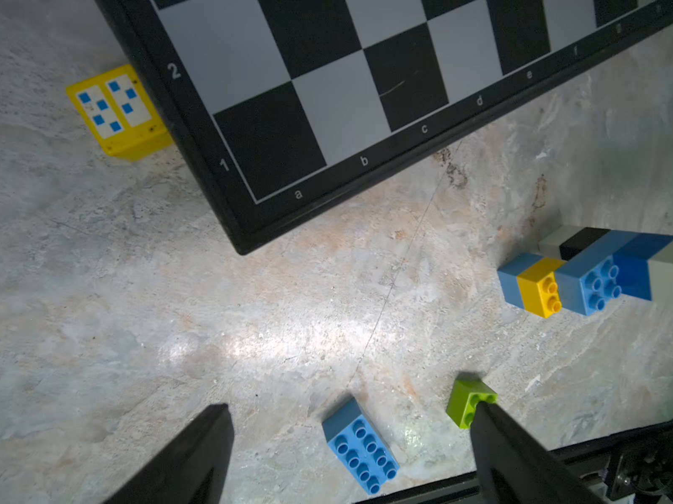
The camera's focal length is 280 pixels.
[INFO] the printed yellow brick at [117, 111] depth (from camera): 13.2 centimeters
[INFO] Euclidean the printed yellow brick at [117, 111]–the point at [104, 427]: 17.2 centimeters
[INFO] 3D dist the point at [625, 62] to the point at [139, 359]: 43.3 centimeters
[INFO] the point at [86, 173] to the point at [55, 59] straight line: 5.1 centimeters
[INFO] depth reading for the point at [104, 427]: 17.8 centimeters
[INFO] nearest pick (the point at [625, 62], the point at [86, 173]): the point at [86, 173]
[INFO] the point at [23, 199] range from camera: 15.1 centimeters
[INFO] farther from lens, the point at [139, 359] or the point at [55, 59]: the point at [139, 359]
